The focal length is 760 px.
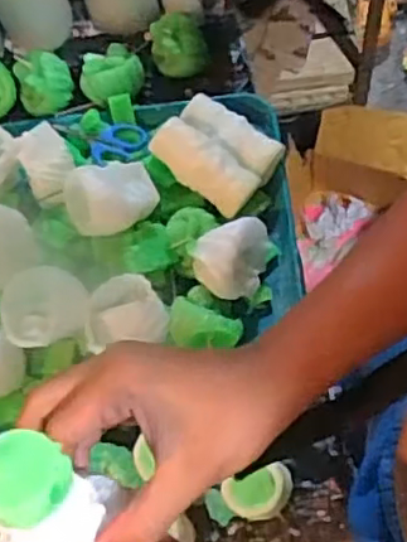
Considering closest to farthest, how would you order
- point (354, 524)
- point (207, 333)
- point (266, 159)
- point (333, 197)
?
point (354, 524) < point (207, 333) < point (266, 159) < point (333, 197)

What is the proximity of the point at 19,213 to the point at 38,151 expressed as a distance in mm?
65

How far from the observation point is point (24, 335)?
2.346 feet

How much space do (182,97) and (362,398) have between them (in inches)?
19.48

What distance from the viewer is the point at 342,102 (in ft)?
4.306

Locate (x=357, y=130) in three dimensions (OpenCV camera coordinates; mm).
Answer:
(276, -252, 1332)

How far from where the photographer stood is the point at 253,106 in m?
0.836

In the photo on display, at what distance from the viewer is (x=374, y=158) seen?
1.357 m

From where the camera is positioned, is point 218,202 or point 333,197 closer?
point 218,202

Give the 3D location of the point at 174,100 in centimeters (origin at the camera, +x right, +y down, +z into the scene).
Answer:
(-3.3, -19.7, 87.0)

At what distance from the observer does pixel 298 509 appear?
70.8 centimetres

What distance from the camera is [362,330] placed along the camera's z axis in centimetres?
41.2

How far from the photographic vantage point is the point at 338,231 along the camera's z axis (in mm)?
1487

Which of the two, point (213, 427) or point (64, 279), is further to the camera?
point (64, 279)

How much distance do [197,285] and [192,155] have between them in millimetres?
128

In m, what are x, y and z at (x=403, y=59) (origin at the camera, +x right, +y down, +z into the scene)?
(0.434, -0.458, 1.598)

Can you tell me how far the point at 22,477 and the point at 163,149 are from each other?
0.478 m

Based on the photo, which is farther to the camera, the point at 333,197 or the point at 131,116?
the point at 333,197

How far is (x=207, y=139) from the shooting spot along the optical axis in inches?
30.22

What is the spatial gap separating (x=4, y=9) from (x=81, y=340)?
38.8cm

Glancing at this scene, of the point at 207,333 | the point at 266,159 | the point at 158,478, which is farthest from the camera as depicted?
the point at 266,159

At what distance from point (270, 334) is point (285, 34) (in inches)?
36.11

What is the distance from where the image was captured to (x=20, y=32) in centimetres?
88.1
